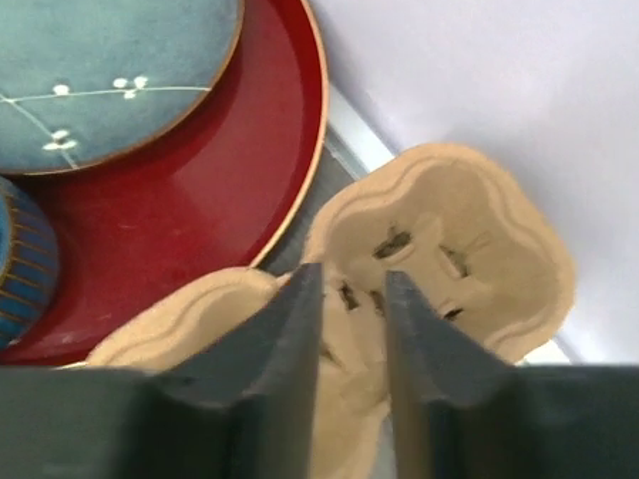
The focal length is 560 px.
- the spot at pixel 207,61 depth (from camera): 297 mm.
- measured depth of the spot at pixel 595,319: 282 mm.
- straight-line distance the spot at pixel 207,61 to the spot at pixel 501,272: 186 mm.
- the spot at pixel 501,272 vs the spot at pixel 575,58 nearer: The spot at pixel 575,58.
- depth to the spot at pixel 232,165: 306 mm.
